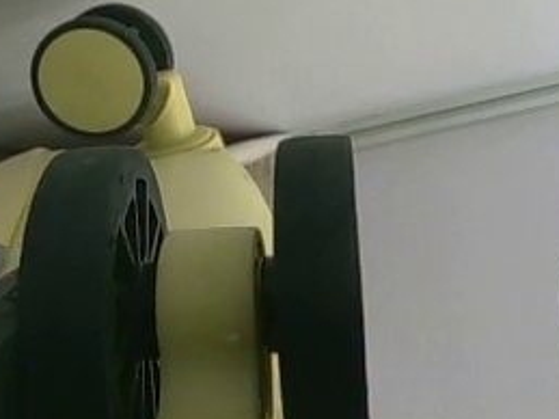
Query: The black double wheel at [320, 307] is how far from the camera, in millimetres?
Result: 121
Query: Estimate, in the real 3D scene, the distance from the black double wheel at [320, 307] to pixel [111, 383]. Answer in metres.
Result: 0.030
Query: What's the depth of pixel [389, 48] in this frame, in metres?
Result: 0.623
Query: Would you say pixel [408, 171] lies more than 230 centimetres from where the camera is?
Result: nope
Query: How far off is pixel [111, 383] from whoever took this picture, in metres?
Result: 0.120
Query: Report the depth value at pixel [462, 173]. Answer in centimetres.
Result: 89.3
